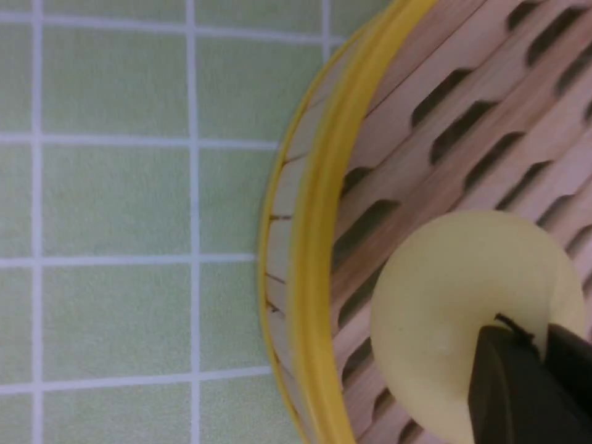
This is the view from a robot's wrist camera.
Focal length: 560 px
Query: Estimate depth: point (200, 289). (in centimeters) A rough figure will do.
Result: 19 cm
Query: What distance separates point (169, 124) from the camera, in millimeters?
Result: 193 mm
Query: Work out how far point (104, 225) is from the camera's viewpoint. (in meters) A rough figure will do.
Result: 0.19 m
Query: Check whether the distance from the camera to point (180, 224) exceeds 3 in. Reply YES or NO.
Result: YES
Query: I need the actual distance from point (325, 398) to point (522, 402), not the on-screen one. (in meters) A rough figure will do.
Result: 0.06 m
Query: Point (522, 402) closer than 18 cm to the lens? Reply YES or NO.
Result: YES
